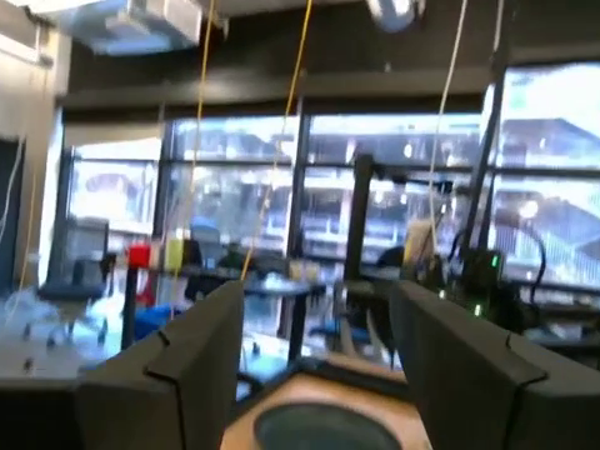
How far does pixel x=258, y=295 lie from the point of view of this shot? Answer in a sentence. In camera coordinates, pixel x=258, y=295 has a depth of 2.046 m.
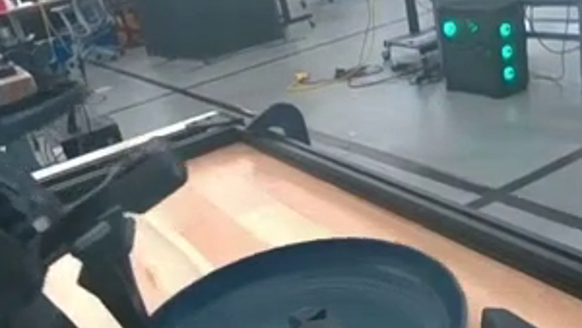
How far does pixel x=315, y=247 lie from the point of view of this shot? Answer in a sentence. In camera coordinates, pixel x=315, y=247 has a depth of 0.426 m.
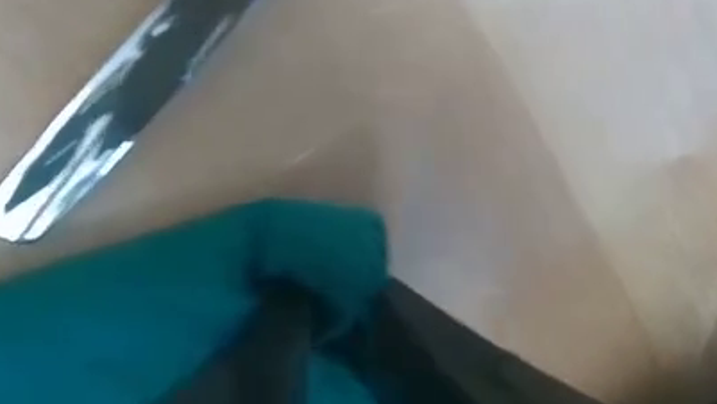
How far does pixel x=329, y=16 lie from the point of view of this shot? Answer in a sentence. In camera coordinates, pixel x=329, y=16 has a depth of 0.075 m.
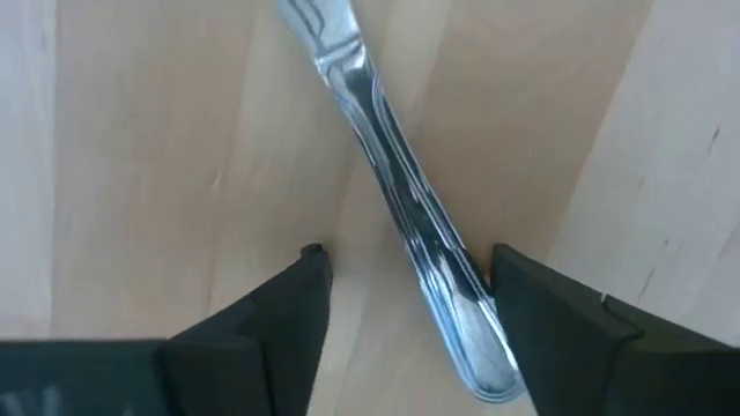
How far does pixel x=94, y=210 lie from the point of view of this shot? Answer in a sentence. In camera coordinates, pixel x=94, y=210 has a depth of 0.093 m.
